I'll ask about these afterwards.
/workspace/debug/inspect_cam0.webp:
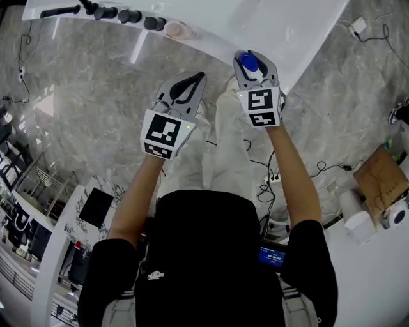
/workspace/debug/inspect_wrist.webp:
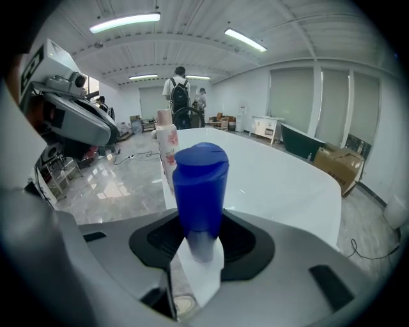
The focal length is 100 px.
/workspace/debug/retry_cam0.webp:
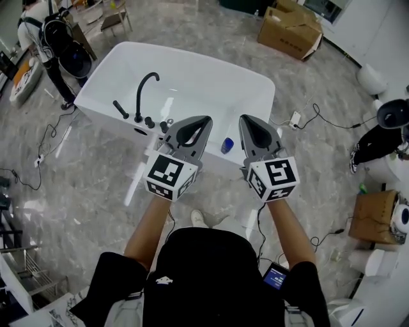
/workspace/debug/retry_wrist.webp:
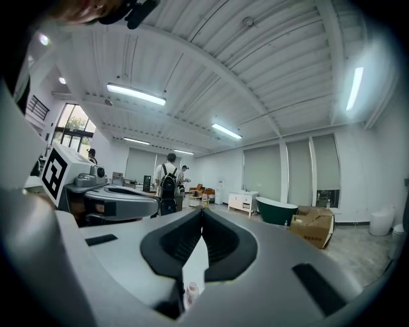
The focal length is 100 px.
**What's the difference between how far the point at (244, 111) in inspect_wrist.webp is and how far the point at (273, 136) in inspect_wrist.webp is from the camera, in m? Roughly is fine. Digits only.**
1.2

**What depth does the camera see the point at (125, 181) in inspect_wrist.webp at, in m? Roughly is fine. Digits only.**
1.2

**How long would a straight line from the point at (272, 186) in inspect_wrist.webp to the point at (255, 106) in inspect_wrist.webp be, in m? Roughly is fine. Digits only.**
4.1

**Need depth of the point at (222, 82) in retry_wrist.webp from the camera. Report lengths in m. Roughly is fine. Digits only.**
1.5

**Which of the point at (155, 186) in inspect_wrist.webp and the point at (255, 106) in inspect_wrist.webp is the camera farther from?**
point at (255, 106) in inspect_wrist.webp

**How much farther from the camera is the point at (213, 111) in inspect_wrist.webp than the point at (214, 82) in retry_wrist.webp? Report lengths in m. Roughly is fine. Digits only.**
4.4

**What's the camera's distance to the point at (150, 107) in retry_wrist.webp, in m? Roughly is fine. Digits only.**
2.3

